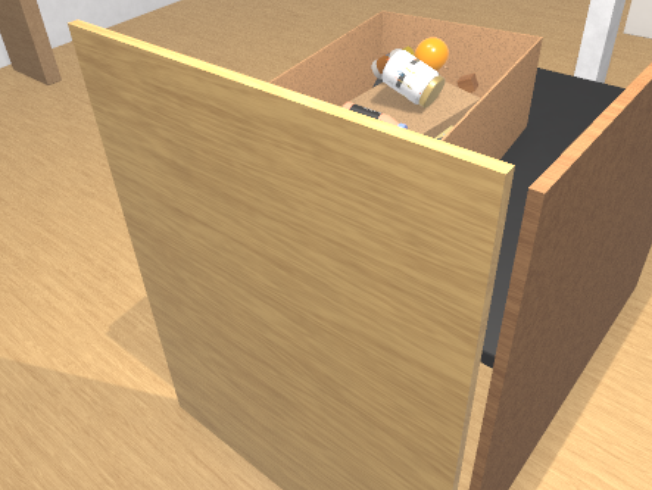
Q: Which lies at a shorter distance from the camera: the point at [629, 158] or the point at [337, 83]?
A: point at [629, 158]
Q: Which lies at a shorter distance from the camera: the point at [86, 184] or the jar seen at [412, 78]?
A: jar seen at [412, 78]
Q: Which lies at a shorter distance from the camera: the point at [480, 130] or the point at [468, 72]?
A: point at [480, 130]
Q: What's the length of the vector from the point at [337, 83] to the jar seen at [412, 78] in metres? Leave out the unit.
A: 0.25
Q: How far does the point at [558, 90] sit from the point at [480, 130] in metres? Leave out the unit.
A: 0.58
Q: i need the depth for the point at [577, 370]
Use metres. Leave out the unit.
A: 1.60
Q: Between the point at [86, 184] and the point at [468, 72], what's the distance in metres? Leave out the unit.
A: 1.67
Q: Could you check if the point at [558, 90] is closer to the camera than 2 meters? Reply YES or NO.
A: YES.
